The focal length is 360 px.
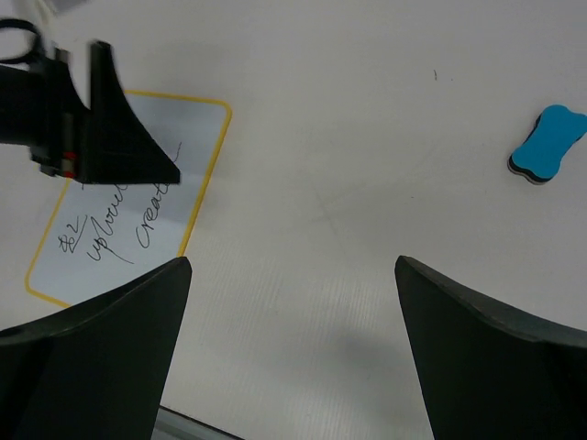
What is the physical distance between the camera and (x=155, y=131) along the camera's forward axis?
18.45 inches

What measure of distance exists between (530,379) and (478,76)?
0.391 meters

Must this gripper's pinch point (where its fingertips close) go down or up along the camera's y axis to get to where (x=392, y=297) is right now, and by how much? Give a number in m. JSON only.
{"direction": "down", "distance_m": 0.052}

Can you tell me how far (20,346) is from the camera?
62 mm

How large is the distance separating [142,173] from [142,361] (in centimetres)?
21.8

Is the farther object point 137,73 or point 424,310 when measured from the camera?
point 137,73

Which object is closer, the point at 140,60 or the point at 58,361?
the point at 58,361

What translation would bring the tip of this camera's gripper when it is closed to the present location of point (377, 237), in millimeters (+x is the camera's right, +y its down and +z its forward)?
(84, -5, 209)

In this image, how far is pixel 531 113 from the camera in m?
0.351

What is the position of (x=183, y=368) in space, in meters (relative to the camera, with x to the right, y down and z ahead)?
(-0.117, 0.152, 0.375)

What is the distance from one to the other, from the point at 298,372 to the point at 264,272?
0.105 m

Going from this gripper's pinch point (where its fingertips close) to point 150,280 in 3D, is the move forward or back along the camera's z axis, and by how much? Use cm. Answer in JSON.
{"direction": "back", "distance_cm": 3.5}

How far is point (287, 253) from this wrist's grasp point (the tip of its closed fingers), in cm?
23.0

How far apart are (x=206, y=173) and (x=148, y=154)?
13.7 cm

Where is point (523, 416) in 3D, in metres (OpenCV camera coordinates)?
(0.045, 0.038, 0.070)

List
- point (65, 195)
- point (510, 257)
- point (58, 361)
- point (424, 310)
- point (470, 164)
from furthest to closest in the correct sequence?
point (65, 195) → point (470, 164) → point (510, 257) → point (424, 310) → point (58, 361)

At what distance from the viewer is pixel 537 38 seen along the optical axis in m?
0.369

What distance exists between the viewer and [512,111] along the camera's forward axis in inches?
14.03

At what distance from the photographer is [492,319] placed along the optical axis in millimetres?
85

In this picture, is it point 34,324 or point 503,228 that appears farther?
point 503,228

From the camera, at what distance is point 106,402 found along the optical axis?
0.285 feet

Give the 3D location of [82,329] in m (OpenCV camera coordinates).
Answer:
(-0.047, 0.023, 0.078)

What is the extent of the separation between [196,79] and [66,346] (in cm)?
46.6

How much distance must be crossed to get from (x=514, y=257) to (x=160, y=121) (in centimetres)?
43.7

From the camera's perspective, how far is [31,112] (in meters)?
0.250

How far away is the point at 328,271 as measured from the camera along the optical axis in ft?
1.188

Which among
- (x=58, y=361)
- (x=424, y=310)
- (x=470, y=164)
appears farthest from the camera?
(x=470, y=164)
